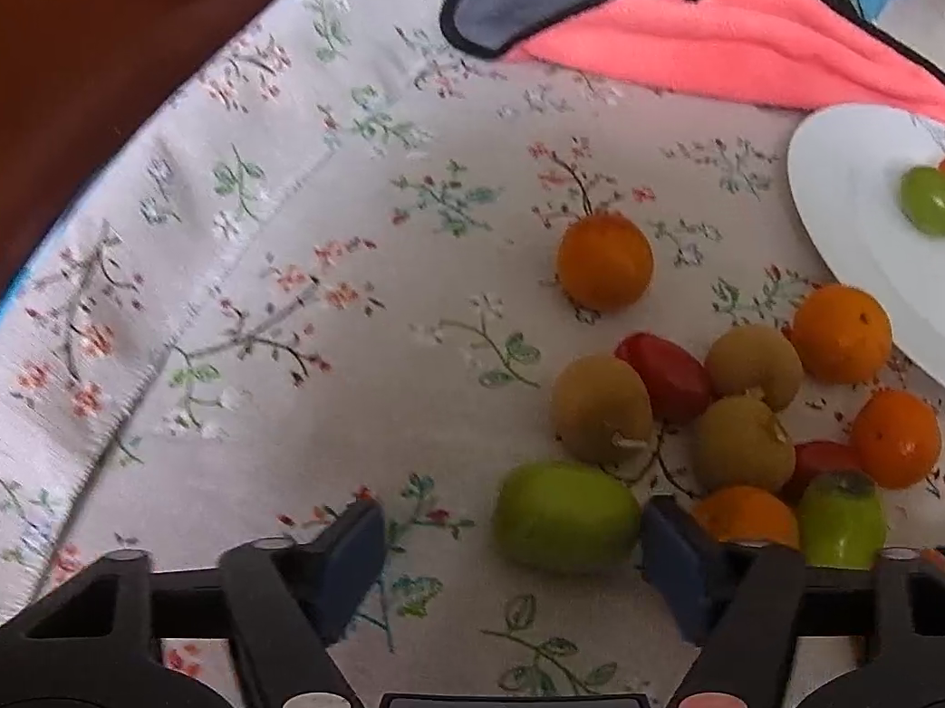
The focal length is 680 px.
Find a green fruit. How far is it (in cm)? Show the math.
Position in the image: (563, 518)
Edge pixels: (555, 572), (579, 465)
Size in the image = √((579 − 555)² + (572 − 465)²) = 110 px
True size ≈ 2.6 cm
Depth = focal length × true size / size in the image = 680 × 2.6 / 110 = 16.1 cm
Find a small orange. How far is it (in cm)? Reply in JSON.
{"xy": [840, 334], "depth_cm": 19.3}
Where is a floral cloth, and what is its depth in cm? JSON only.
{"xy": [301, 301], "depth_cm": 20.8}
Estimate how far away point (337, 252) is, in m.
0.221
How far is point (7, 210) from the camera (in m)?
0.162
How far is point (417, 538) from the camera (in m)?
0.168
